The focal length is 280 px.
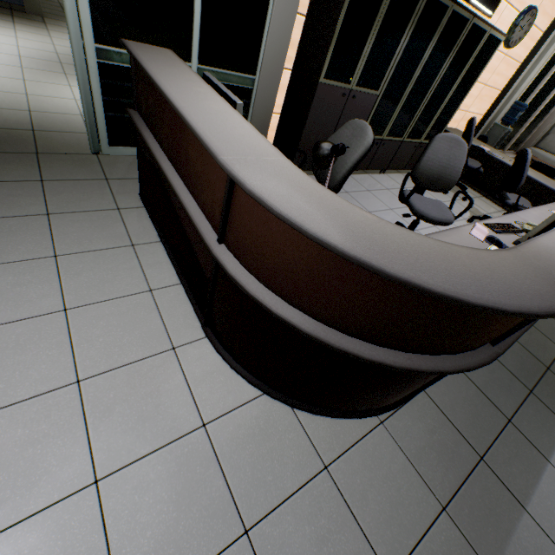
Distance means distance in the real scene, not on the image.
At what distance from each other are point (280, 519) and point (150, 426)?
0.78 m

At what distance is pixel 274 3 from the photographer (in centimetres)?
282

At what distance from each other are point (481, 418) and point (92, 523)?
2429 millimetres

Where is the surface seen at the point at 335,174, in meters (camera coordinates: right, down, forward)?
(0.46, -0.81, 2.19)

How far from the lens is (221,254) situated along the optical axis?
1317 mm

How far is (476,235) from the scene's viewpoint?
2.32 m

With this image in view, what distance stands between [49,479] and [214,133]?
1.65 metres

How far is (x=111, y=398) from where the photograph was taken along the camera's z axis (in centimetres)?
147

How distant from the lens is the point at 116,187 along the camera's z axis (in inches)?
106

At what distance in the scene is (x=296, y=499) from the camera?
1.39 m

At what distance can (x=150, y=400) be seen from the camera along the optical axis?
151 centimetres

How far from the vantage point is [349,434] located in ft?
5.52

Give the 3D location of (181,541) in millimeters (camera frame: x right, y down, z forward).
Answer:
(-408, 1123, 1181)

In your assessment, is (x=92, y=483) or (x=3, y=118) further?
(x=3, y=118)

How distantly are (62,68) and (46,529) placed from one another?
5.86 m

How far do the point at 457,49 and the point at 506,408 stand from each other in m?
4.54

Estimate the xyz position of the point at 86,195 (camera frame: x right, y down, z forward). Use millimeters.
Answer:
(-1715, -735, 2488)

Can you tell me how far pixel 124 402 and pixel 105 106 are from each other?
9.24ft

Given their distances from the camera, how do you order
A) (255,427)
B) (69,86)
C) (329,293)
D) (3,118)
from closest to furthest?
(329,293) → (255,427) → (3,118) → (69,86)

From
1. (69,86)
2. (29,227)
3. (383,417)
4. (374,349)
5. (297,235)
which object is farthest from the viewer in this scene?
(69,86)

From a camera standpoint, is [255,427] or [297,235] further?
[255,427]

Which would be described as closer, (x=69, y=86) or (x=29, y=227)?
(x=29, y=227)

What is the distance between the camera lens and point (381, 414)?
1831 mm
